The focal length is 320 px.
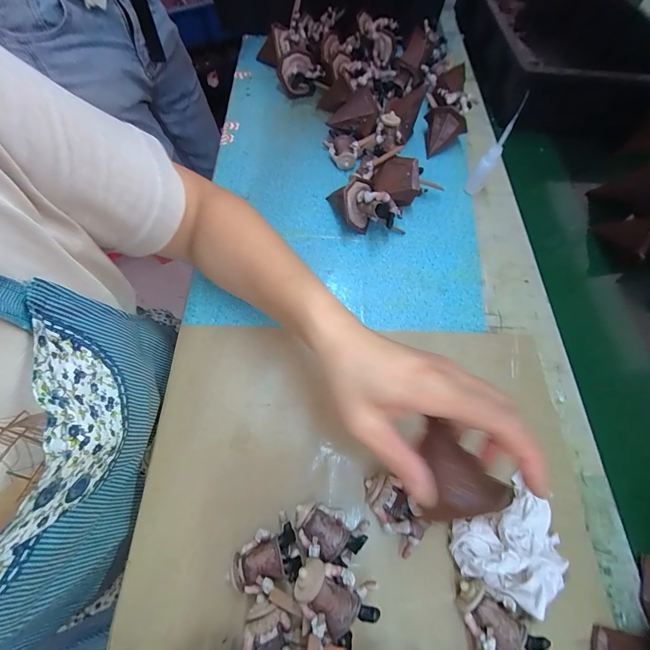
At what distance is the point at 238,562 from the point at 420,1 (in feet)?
3.012

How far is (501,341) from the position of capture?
0.367 m

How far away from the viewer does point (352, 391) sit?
0.648ft

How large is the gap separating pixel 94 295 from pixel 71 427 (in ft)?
0.314

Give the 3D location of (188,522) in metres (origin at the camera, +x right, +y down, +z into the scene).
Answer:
(-0.120, 0.175, 0.280)

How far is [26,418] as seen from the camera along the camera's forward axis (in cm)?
18.1

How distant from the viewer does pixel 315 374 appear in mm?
334

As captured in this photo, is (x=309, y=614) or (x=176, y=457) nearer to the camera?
(x=309, y=614)

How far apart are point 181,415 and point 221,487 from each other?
0.261ft

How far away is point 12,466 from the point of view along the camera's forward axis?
0.587 feet

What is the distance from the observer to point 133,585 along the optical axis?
0.848 feet

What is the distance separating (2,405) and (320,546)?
0.232m

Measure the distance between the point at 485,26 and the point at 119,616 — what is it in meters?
1.033

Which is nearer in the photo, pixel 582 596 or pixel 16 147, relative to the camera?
pixel 16 147

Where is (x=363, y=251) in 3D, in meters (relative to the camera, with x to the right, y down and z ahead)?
(0.050, -0.095, 0.413)

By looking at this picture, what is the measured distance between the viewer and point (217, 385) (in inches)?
12.95

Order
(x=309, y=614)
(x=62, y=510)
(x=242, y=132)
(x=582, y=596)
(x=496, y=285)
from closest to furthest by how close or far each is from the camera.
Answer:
(x=62, y=510) < (x=309, y=614) < (x=582, y=596) < (x=496, y=285) < (x=242, y=132)

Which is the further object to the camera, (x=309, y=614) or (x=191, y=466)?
(x=191, y=466)

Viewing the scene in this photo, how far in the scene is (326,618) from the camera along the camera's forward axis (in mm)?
221

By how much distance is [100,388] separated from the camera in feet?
0.699

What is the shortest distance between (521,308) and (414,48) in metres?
0.480

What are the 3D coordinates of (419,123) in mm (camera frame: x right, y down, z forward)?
(154, -327, 517)

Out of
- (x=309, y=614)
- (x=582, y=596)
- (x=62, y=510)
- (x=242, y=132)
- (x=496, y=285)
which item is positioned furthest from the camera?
(x=242, y=132)
